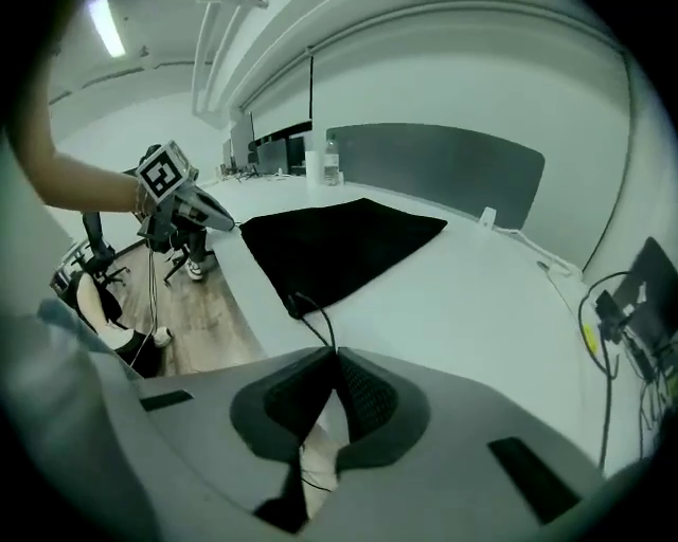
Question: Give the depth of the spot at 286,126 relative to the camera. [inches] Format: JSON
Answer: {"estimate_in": 45.3}

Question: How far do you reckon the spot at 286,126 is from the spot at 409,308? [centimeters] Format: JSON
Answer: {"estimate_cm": 177.4}

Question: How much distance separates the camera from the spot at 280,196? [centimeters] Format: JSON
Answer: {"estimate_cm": 52.4}

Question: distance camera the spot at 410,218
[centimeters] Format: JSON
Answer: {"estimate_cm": 32.4}

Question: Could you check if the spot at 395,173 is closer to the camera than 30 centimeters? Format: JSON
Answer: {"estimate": false}

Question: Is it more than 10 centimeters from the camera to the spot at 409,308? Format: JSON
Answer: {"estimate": true}

